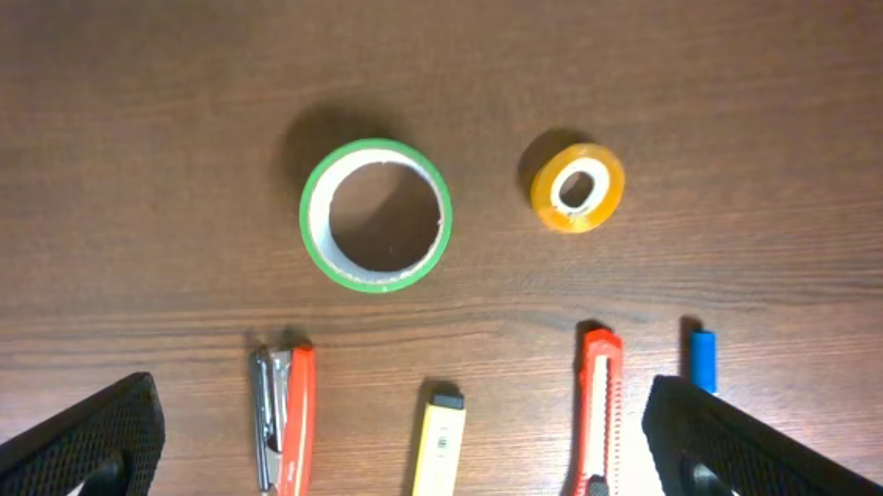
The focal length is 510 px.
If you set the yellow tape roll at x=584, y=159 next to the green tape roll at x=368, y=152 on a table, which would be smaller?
yellow tape roll
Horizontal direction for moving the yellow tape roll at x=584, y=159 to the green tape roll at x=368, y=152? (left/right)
left
